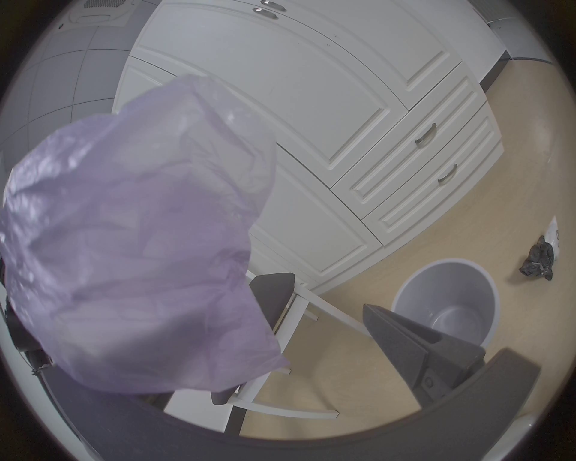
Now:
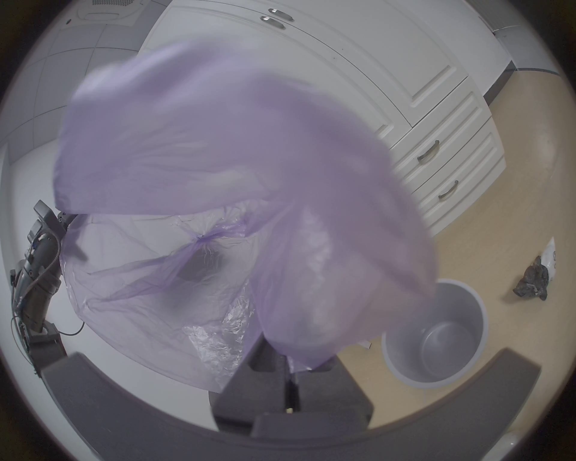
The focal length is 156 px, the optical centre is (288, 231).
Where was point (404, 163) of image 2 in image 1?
[402, 147]
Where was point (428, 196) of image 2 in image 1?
[427, 180]
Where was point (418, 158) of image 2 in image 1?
[416, 142]
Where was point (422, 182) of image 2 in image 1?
[421, 166]
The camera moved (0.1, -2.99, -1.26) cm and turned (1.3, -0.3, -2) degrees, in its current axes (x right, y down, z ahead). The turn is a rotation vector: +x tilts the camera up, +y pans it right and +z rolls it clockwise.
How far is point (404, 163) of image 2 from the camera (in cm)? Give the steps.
In image 1: (402, 147)
Lens distortion: too large to triangulate
Estimated depth ≈ 43.4 cm
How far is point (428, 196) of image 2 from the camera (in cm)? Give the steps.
In image 1: (427, 180)
Lens distortion: too large to triangulate
Estimated depth ≈ 46.3 cm
